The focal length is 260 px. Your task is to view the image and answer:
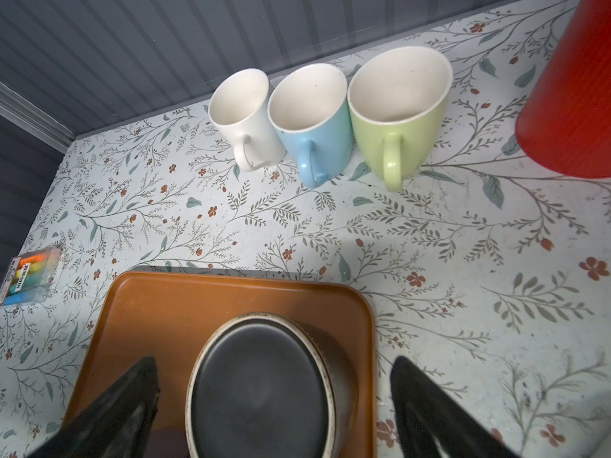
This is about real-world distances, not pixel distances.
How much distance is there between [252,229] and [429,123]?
0.227m

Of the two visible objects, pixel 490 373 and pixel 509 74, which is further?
pixel 509 74

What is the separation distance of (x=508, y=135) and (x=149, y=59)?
0.576 m

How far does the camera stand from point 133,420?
0.068 meters

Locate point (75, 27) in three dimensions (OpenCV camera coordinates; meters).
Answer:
(-0.409, -0.335, 0.399)

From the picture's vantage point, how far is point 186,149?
0.445 metres

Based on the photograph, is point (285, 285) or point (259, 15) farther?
point (259, 15)

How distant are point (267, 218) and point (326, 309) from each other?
0.444ft

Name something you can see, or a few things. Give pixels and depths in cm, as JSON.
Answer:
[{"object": "black mug", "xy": [262, 388], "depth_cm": 16.1}]

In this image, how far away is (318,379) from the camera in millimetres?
154

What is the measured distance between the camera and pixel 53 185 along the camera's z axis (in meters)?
0.545

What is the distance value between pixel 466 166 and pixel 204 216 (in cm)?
33.8

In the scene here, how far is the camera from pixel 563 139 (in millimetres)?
243

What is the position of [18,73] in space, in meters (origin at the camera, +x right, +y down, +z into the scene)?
(-0.625, -0.318, 0.477)

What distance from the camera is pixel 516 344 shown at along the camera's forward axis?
232 millimetres

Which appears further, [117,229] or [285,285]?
[117,229]

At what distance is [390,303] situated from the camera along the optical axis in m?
0.266

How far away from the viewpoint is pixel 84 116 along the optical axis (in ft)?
1.920
